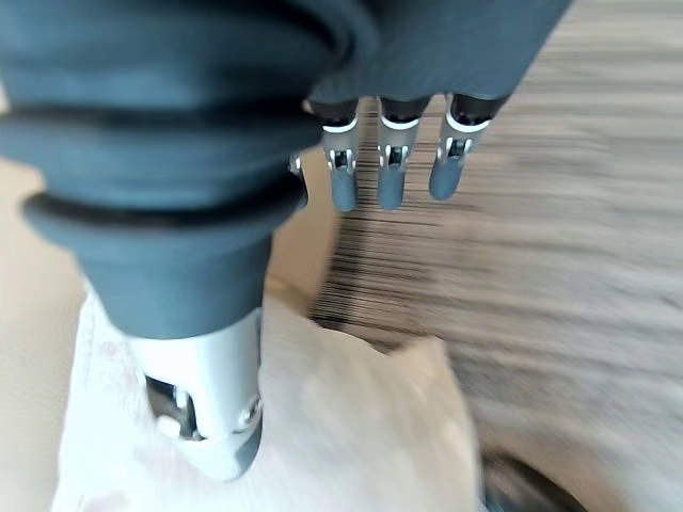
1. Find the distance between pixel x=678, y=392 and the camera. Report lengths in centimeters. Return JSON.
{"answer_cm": 36.4}
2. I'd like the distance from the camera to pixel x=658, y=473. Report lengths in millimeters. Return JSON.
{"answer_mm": 338}
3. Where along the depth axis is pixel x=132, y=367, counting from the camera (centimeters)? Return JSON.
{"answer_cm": 15.4}
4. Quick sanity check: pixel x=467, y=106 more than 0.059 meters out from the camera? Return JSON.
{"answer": true}
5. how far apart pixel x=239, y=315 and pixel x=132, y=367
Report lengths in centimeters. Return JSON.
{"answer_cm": 11.9}
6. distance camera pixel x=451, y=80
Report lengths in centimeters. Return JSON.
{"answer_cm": 8.1}
